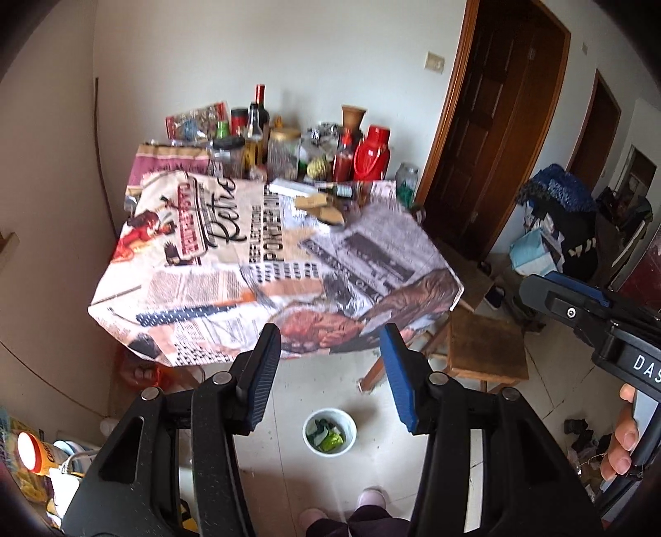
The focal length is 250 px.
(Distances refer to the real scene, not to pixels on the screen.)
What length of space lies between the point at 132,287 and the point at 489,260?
2120mm

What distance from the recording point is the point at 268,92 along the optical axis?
2.520 feet

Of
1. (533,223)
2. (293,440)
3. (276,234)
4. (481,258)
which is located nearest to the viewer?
(276,234)

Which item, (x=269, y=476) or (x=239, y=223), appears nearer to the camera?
(x=239, y=223)

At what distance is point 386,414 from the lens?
941mm

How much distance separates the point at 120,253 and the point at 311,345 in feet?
1.590

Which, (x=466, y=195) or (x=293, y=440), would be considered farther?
(x=466, y=195)

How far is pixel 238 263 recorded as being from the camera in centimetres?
46.4

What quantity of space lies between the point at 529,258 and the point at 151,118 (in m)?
1.992

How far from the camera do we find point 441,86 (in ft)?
2.715

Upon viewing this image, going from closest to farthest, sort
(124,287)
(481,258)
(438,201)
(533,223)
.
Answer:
(124,287), (533,223), (481,258), (438,201)

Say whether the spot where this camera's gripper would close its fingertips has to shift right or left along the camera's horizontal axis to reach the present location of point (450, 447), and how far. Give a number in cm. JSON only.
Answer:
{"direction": "right", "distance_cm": 3.2}

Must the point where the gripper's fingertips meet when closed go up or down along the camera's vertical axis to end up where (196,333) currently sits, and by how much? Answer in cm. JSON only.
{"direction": "down", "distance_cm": 9.0}

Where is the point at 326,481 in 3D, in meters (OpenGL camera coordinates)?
(-0.019, -0.818, -0.711)

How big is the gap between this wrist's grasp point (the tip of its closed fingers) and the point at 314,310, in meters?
0.295

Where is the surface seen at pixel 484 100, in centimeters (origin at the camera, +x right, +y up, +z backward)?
(112.5, 121.2, -131.0)

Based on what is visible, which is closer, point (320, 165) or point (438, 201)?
point (320, 165)

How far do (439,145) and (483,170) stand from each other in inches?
32.22

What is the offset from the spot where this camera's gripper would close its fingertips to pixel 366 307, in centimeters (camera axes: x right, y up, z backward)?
(6.3, -3.8, -31.5)

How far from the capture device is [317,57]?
2.300ft

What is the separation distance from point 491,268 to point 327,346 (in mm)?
1672

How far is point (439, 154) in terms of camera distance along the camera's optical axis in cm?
107.6

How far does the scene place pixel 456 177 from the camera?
1.802 metres

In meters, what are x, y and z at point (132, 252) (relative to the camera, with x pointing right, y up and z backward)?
(-0.440, 0.031, -0.436)

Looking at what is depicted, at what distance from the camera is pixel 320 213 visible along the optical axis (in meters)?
0.565

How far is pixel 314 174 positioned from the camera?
0.731 meters

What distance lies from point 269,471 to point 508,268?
6.333 feet
